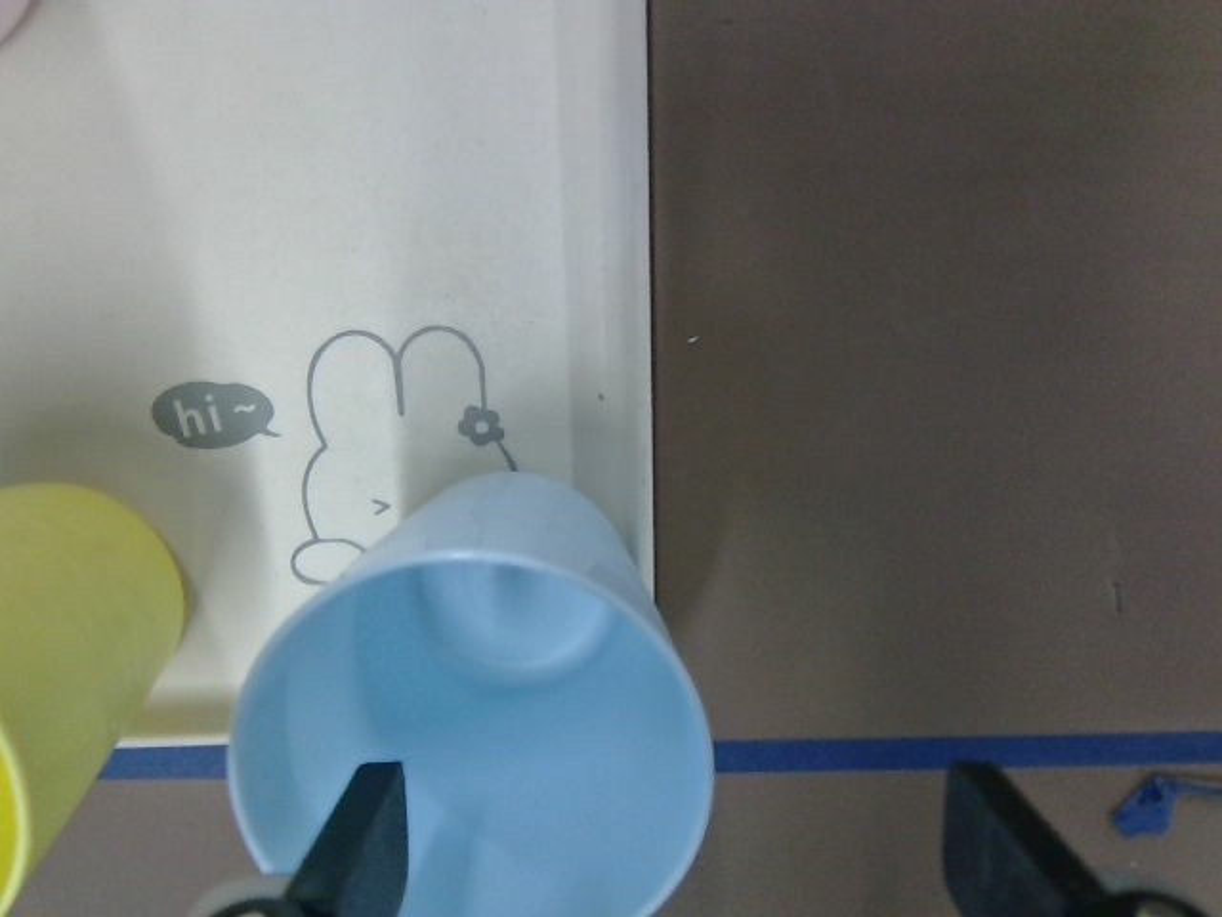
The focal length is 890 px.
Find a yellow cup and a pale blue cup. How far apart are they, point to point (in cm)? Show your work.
Yellow cup: at (75, 629), depth: about 16.6 cm
Pale blue cup: at (478, 726), depth: about 20.3 cm
Gap in the image plane: about 7.6 cm
Depth gap = 20.3 - 16.6 = 3.7 cm
Total distance = sqrt(gap in the image plane^2 + depth gap^2) = sqrt(7.6^2 + 3.7^2) = 8.5 cm
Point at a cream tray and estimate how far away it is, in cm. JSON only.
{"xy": [478, 209], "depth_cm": 19.9}
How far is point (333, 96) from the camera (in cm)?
19.2
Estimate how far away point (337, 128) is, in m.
0.194
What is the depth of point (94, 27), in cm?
18.6
